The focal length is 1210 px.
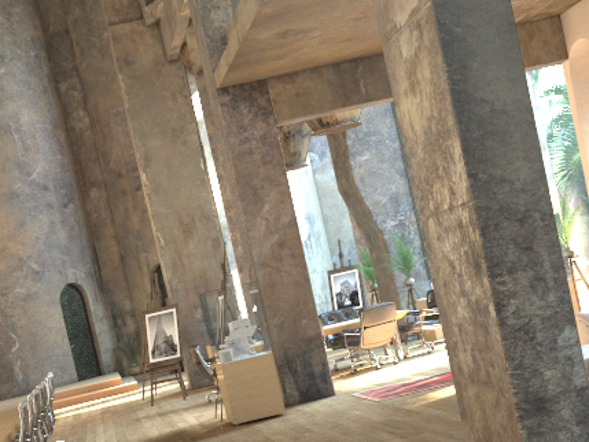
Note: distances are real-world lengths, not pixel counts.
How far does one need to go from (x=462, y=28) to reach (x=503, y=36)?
238mm

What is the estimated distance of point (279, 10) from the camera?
37.2 ft

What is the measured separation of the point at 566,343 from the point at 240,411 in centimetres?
690

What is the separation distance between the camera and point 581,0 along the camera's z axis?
14707 millimetres

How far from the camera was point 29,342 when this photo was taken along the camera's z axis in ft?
88.7

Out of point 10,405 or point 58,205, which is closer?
point 10,405

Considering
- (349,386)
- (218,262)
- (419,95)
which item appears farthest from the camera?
(218,262)

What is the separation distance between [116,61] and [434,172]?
1469 centimetres

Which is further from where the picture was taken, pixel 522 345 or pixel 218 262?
pixel 218 262

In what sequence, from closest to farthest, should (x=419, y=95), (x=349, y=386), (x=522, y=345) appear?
(x=522, y=345) < (x=419, y=95) < (x=349, y=386)

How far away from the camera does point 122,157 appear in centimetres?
2866

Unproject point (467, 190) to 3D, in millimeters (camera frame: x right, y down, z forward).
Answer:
(963, -159, 6971)

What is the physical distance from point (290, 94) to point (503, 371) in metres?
8.20

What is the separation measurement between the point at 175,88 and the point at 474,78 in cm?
1494

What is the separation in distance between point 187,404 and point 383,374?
3631mm

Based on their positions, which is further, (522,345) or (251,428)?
(251,428)

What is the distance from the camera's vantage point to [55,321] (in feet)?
89.9

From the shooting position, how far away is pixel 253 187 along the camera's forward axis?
572 inches

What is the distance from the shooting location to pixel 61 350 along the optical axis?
27354 mm

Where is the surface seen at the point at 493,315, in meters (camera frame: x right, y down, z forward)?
(1.12, 0.54, 6.94)

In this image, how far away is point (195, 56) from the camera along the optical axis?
22.7 meters

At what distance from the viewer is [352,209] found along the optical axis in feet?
73.6

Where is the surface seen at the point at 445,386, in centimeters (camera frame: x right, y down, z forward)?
(160, 176, 1287)
